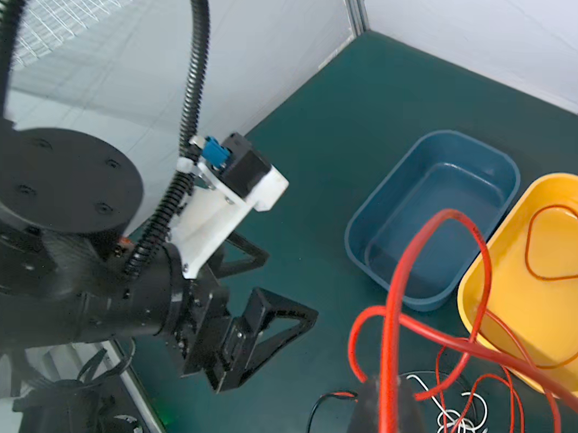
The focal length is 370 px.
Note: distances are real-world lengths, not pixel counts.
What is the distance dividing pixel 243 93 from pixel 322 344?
48.7 centimetres

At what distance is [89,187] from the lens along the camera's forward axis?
0.20 metres

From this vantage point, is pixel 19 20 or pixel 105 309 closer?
pixel 19 20

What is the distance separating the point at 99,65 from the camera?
611 mm

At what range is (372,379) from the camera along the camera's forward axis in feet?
0.30

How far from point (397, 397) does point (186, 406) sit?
51.1 cm

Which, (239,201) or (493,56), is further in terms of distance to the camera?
(493,56)

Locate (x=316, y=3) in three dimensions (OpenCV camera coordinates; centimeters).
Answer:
(6.0, -42.0, 75.3)

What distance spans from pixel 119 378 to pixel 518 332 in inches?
21.00

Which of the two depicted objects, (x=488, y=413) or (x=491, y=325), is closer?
(x=488, y=413)

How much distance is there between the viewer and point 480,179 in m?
0.51

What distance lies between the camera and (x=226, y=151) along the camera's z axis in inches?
10.59

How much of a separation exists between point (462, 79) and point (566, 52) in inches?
7.56

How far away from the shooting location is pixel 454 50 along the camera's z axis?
658mm

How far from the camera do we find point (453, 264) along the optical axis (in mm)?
470

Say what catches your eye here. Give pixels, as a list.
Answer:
- red cable [389,338]

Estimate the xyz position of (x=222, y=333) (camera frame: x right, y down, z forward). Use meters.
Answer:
(-0.041, 0.075, 0.279)

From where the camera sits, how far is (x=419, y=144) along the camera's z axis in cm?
52.0
